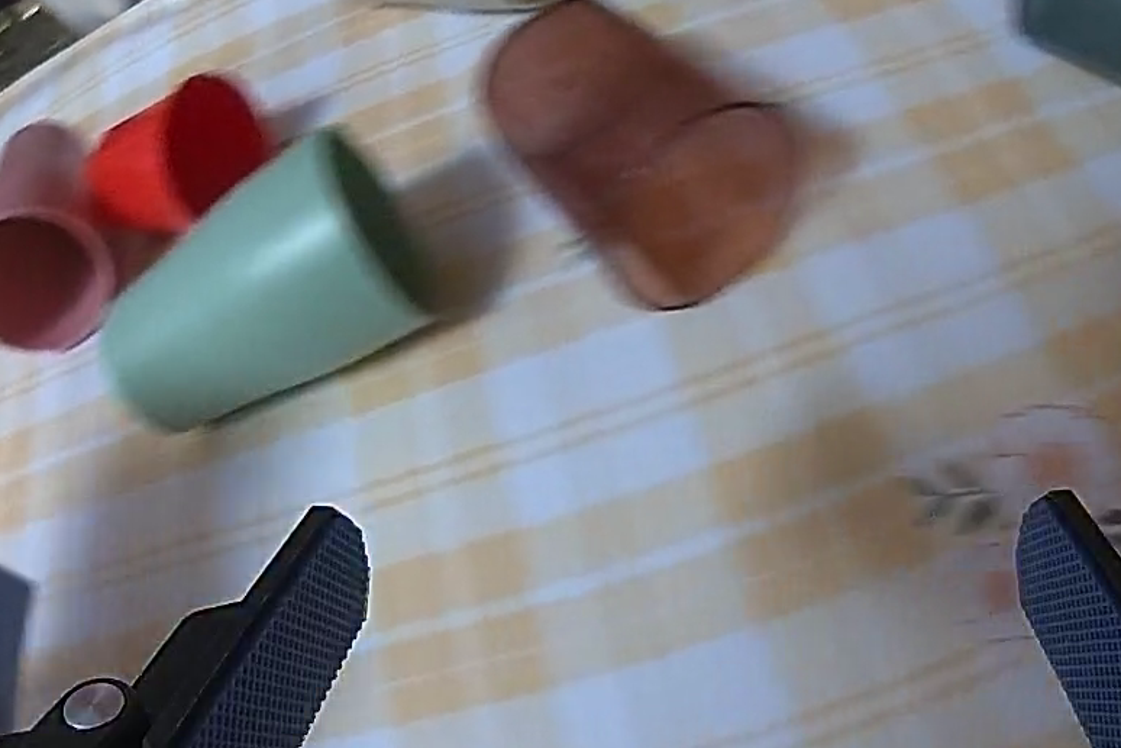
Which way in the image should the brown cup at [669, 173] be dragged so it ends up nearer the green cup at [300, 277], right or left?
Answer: left
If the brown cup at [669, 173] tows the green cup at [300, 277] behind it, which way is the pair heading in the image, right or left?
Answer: right
